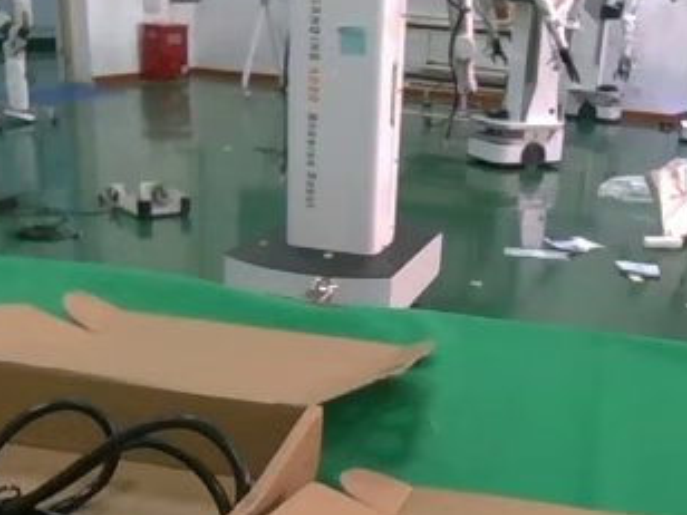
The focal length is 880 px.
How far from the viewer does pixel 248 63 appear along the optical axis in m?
7.102

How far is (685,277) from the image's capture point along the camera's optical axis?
3567 millimetres

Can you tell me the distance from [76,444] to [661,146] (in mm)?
6250

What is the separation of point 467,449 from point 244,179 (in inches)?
174.30

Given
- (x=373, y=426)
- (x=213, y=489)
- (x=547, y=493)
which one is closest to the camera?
(x=213, y=489)

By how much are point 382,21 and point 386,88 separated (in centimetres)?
18.9

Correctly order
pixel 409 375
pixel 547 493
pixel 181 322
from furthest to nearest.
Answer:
pixel 181 322 → pixel 409 375 → pixel 547 493

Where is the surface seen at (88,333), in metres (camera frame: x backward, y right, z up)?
(-0.684, -0.187, -0.058)

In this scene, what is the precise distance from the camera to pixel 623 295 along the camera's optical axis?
10.915 feet

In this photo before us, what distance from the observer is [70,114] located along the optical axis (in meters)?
6.463

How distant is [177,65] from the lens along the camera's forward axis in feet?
24.127

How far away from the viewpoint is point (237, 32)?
741.6 centimetres

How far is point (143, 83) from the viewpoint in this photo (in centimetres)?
733.9

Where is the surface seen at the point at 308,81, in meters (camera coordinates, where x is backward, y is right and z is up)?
(-2.611, -0.090, 0.501)

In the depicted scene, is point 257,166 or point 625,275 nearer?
point 625,275

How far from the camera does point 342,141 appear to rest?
8.631 ft

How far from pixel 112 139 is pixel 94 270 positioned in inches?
200.34

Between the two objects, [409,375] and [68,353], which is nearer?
[68,353]

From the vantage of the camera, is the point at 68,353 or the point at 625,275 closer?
the point at 68,353

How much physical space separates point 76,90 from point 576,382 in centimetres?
715.7

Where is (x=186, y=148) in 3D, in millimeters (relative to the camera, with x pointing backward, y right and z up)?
(-5640, -935, 654)

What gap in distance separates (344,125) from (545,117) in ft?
10.479

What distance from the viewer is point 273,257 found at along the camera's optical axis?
8.704 ft
